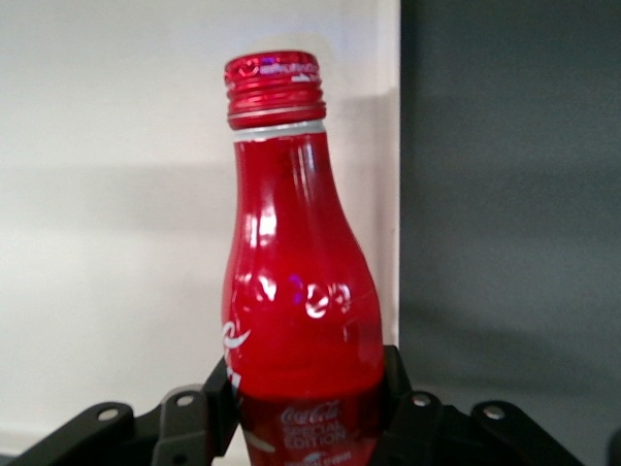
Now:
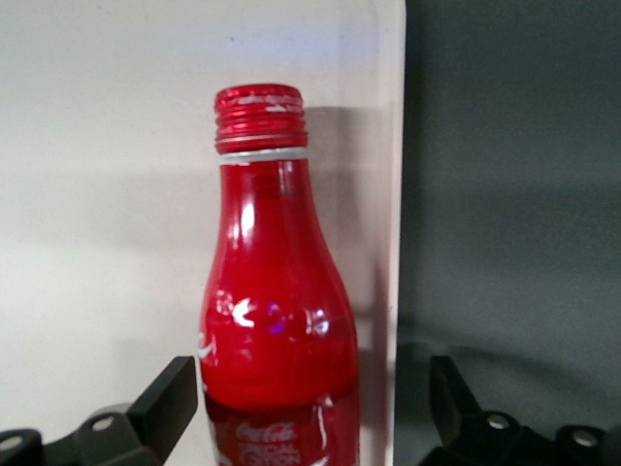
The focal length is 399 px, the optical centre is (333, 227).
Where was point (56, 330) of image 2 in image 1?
[90, 273]
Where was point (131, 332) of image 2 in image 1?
[158, 271]
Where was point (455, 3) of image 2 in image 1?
out of view
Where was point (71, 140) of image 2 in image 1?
[97, 96]
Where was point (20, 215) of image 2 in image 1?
[52, 169]
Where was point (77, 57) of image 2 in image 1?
[99, 17]
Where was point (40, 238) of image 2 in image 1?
[72, 189]
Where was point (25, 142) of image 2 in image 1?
[54, 100]
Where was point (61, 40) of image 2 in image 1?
[83, 2]
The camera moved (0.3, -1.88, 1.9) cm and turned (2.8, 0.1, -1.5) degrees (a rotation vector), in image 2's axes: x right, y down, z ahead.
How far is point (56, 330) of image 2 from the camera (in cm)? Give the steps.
In image 1: (90, 273)
Lens distortion: small
Without the rotation = (90, 273) rotated by (-2.8, -0.1, 1.5) degrees = (86, 286)
Disparity in y = 286 - 330 = -44 px
Pixels from centre = 286 - 227 = 59 px
Depth = (focal length * move down - pixels from centre * move ahead) / disparity = (399 * (-1.88) - 59 * 1.9) / (-44) = (-750.12 - 112.1) / (-44) = -862.22 / (-44) = 19.6 cm
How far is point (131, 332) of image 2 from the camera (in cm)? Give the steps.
In image 1: (158, 271)
Lens distortion: small
Without the rotation = (158, 271) rotated by (-2.8, -0.1, 1.5) degrees = (155, 286)
Disparity in y = 286 - 332 = -46 px
Pixels from centre = 286 - 227 = 59 px
Depth = (focal length * move down - pixels from centre * move ahead) / disparity = (399 * (-1.88) - 59 * 1.9) / (-46) = (-750.12 - 112.1) / (-46) = -862.22 / (-46) = 18.7 cm
